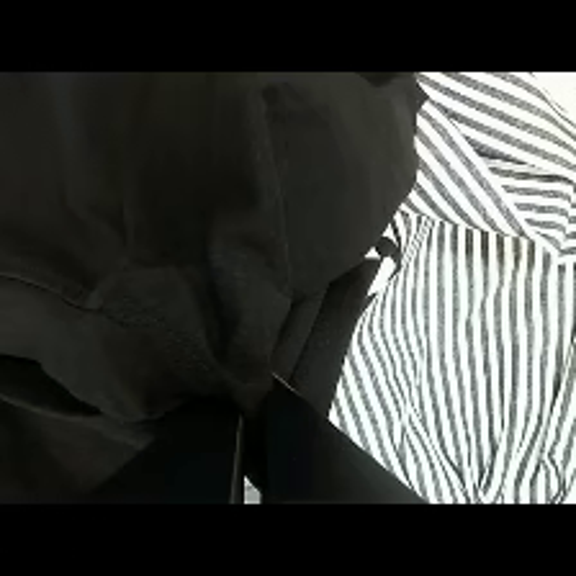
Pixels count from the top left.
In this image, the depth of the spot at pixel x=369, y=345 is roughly 37.2 centimetres.
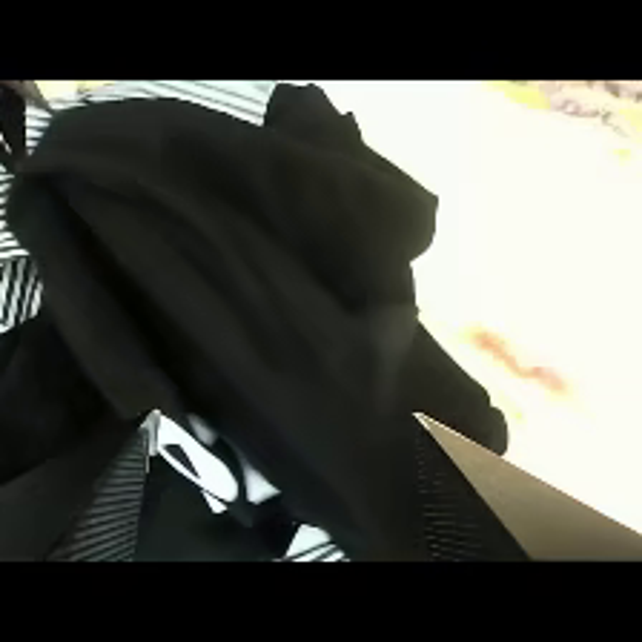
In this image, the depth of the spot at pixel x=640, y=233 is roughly 48.5 centimetres.
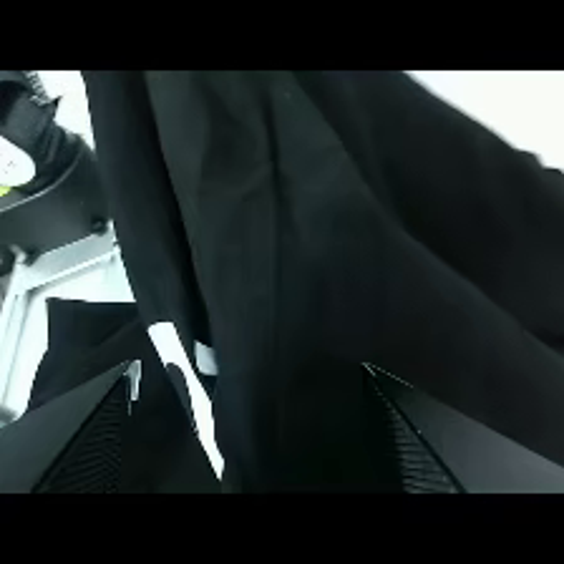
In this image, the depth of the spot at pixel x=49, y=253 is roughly 68.7 centimetres.
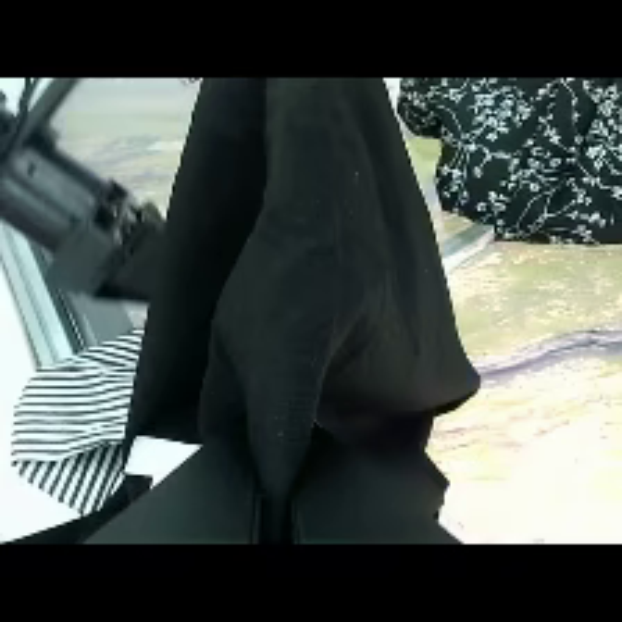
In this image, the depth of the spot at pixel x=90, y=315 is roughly 70.4 centimetres.
